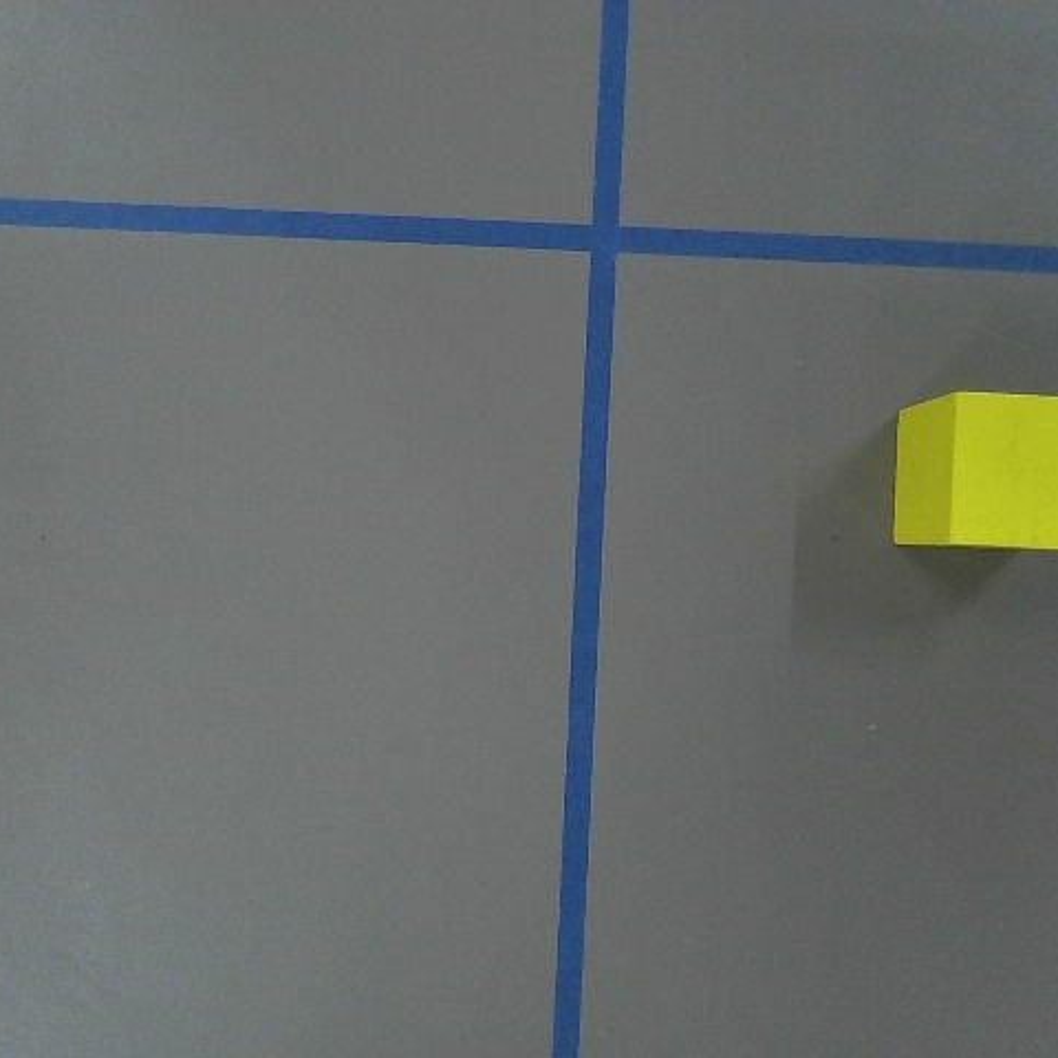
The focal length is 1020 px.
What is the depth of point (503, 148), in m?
0.384
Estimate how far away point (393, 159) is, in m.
0.384
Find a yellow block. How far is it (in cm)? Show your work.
Position in the image: (999, 468)
Opposite edges: (996, 550), (1001, 393)
Size in pixels = sqrt((1001 - 996)^2 + (550 - 393)^2) = 157 px
True size: about 5.1 cm
Distance = focal length * true size / size in pixels = 1020 * 5.1 / 157 = 33.1 cm
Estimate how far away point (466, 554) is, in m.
0.384
